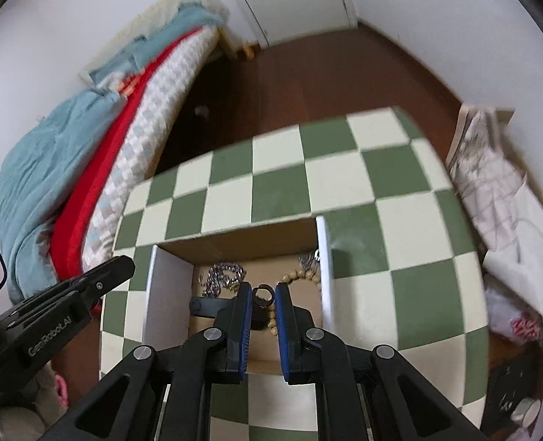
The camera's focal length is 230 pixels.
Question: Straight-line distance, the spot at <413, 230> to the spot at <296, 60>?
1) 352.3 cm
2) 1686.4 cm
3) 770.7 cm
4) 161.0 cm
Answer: 4

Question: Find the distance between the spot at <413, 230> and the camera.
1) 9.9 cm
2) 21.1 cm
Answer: 2

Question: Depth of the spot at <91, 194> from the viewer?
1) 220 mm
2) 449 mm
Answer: 2

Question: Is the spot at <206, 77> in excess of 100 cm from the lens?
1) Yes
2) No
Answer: 1

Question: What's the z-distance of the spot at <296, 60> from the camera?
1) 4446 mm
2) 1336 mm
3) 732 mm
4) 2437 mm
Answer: 2

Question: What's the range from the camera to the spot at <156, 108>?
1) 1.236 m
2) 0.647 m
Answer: 2

